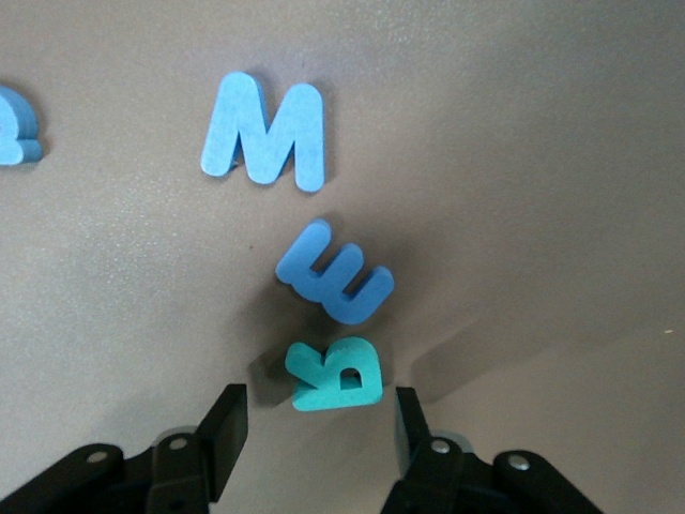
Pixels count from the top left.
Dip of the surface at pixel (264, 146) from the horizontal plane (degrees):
1°
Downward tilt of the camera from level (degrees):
73°
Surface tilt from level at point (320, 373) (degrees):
3°
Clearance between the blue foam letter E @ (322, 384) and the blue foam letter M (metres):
0.055 m
